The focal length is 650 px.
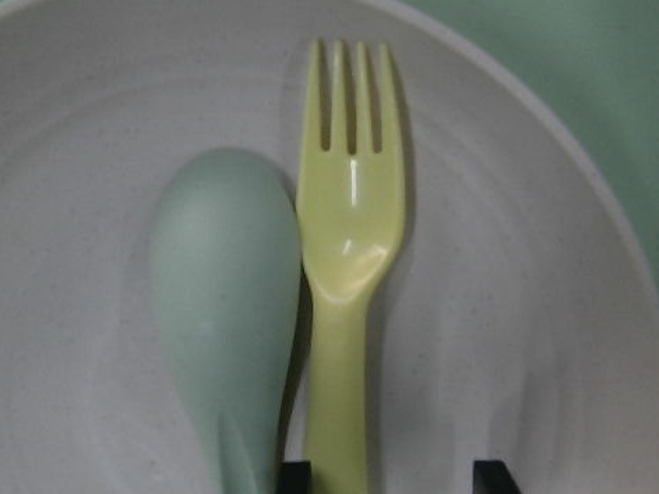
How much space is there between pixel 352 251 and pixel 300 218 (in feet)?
0.048

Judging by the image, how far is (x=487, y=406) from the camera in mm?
157

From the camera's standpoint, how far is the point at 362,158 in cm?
14.8

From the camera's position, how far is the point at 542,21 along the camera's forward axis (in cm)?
15.3

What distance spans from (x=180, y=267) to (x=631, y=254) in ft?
0.310

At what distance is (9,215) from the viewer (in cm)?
15.9

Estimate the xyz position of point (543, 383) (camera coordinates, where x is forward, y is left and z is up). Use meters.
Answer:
(0.153, -0.051, -0.033)

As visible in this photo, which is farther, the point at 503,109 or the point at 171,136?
the point at 171,136

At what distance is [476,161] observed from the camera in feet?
0.476

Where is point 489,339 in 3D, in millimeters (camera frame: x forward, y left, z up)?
(155, -39, -22)

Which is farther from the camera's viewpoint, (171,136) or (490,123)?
(171,136)

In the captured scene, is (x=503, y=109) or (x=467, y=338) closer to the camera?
(x=503, y=109)

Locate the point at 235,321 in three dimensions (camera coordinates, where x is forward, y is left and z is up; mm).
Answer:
(143, 21, -16)

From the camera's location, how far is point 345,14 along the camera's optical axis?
0.132 m

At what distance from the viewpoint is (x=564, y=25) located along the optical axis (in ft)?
0.500

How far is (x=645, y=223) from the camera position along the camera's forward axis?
6.10 inches

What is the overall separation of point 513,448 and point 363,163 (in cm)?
7.8

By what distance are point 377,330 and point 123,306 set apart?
2.50 inches

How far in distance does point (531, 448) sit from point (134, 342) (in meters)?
0.102

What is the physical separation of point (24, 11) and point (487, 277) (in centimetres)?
11.5

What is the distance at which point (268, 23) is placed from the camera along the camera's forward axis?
0.457 ft
